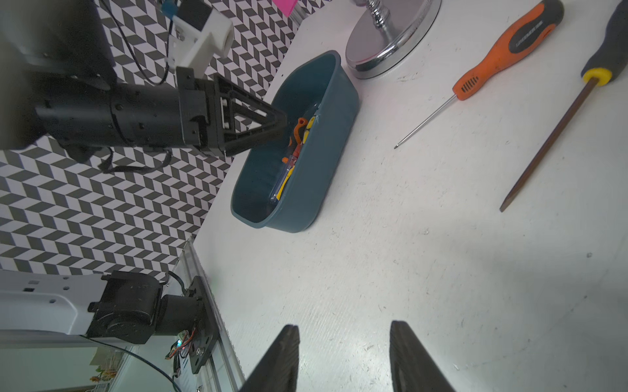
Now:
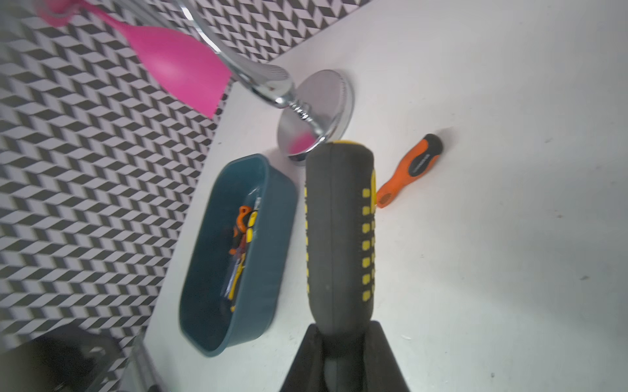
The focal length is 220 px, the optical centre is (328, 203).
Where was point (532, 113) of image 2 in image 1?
out of view
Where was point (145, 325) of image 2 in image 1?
[194, 234]
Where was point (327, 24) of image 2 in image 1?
out of view
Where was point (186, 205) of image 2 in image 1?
hidden
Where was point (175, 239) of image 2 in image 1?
[229, 164]
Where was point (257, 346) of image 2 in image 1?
[297, 242]
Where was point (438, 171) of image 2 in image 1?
[547, 51]
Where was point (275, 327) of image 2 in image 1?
[317, 225]
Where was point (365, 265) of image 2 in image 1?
moved
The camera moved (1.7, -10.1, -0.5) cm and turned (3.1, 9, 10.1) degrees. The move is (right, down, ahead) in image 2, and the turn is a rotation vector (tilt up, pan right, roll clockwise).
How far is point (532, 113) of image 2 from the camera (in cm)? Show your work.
Same point in image 1: out of view, so can't triangulate
Depth by eye ≈ 17.6 cm
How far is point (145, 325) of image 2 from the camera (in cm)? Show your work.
Same point in image 1: (194, 234)
Lens distortion: small, but non-square pixels can throw off triangulation
Depth by eye ≈ 54.3 cm
